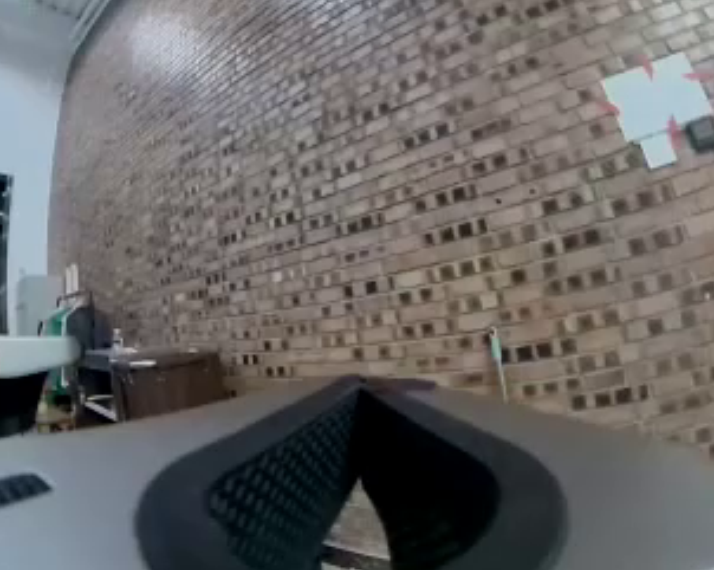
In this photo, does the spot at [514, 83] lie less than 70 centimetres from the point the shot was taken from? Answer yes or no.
No.
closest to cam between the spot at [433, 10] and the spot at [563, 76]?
The spot at [563, 76].
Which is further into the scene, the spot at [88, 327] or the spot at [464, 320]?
The spot at [88, 327].
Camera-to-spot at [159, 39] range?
227.8 centimetres.
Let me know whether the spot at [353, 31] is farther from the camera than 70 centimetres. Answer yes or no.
Yes.
